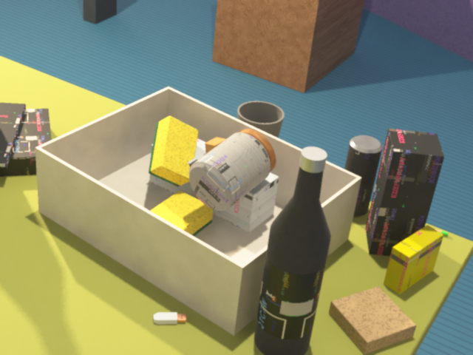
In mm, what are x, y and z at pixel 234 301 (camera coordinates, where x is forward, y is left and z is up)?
(1065, 2, -164)

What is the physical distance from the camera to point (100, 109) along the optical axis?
62.01 inches

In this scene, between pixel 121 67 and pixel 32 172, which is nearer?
pixel 32 172

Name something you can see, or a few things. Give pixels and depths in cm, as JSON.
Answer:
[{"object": "box", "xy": [403, 188], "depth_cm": 120.1}]

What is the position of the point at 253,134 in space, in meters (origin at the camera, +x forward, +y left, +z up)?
(1.233, -0.026, 0.066)

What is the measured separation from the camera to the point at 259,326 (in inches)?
41.72

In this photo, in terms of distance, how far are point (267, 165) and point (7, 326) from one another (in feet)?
1.452

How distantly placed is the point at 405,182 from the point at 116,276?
449 mm

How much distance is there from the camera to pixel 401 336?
43.68 inches

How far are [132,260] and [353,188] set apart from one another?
35.1 centimetres

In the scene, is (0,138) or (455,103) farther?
(455,103)

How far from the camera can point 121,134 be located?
136.5 centimetres

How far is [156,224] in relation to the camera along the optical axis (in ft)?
3.627

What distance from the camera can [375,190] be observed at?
127.1 cm

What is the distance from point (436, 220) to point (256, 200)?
1769 millimetres

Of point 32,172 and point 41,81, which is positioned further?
point 41,81

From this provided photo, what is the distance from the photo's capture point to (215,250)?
1.053 m

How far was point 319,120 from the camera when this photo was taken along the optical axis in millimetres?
3427
